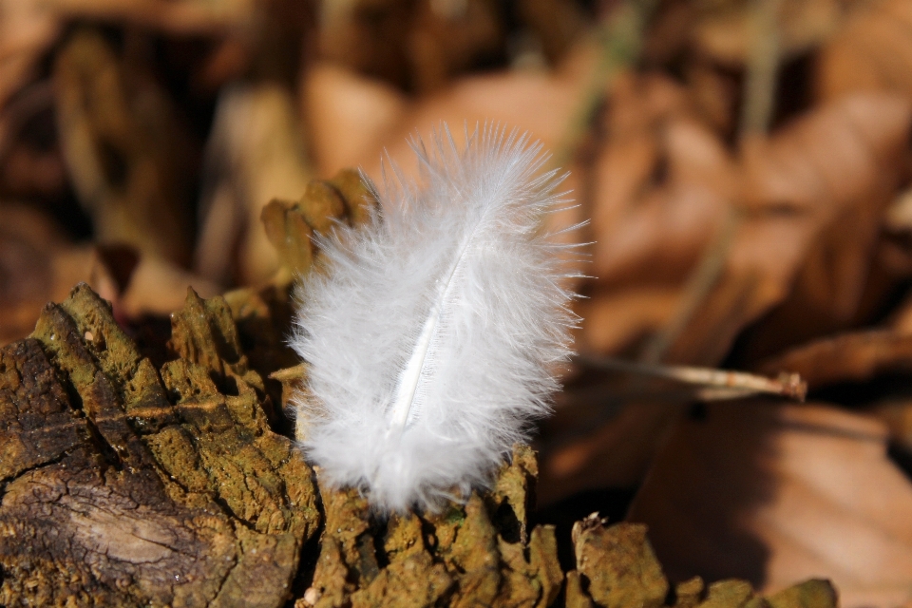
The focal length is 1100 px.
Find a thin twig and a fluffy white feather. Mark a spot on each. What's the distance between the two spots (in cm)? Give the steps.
Thin twig: pixel (711, 378), depth ≈ 12.3 cm
Fluffy white feather: pixel (437, 325), depth ≈ 10.5 cm
Gap across the image ≈ 3.1 cm
Depth gap = 12.3 - 10.5 = 1.8 cm
Total distance = √(gap across the image² + depth gap²) = √(3.1² + 1.8²) = 3.6 cm
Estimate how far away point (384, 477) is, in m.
0.097
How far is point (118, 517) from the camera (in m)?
0.096
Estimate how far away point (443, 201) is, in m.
0.107
